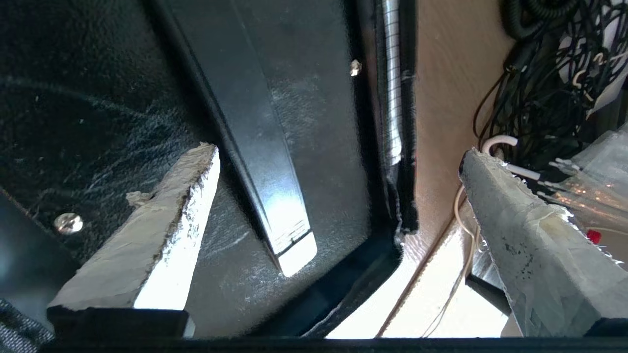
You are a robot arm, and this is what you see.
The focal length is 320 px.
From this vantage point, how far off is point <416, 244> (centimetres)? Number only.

59.9

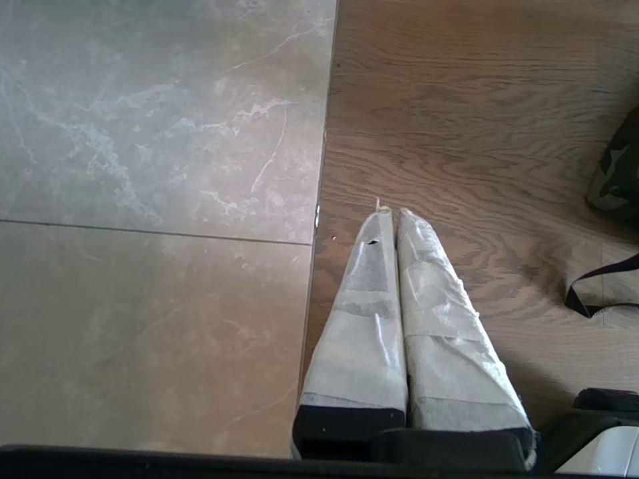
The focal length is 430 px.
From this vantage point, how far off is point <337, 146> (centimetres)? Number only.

68.3

